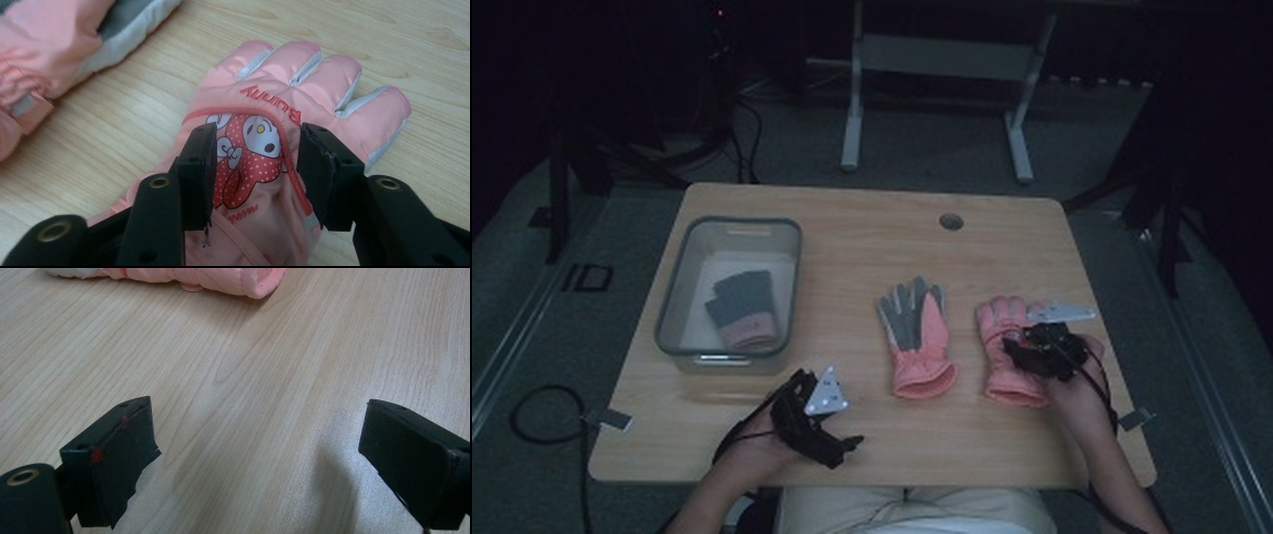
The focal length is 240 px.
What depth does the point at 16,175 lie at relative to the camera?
130mm

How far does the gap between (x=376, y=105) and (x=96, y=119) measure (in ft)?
0.541

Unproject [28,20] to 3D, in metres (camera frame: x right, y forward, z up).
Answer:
(-0.105, 0.122, 0.057)

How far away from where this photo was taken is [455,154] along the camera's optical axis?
0.538 feet

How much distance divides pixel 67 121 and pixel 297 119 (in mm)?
136

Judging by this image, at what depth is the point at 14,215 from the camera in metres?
0.122

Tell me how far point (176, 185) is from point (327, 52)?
0.175 metres

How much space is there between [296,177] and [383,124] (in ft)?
0.207

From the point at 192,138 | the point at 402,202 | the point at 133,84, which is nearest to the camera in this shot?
the point at 402,202

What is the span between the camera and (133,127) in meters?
0.148

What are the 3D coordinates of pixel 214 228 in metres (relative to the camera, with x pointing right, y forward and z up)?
(-0.008, 0.091, -0.036)

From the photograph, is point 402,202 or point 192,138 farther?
point 192,138

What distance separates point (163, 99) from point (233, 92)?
56mm

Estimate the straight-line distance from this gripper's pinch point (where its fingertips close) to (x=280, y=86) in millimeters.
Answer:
40

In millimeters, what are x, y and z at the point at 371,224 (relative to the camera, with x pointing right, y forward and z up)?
(36, 62, -24)

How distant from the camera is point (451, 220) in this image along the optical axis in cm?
14.4

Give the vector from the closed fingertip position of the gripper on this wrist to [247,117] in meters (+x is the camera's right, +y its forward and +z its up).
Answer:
(-0.003, 0.004, 0.014)

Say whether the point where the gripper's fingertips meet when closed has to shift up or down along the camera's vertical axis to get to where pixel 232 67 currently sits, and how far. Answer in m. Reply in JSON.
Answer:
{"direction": "up", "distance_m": 0.047}

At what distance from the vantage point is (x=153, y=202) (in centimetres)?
6.1

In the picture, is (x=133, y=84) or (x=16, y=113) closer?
(x=16, y=113)

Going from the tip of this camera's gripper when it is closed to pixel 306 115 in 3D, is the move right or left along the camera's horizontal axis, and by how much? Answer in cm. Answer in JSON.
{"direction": "right", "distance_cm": 2.8}

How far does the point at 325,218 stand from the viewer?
0.252ft

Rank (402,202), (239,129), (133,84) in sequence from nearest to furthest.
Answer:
1. (402,202)
2. (239,129)
3. (133,84)

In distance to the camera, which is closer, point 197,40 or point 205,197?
point 205,197

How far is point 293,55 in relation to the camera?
14.9 centimetres

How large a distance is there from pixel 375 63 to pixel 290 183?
6.00 inches

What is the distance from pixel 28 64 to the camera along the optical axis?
0.396 feet
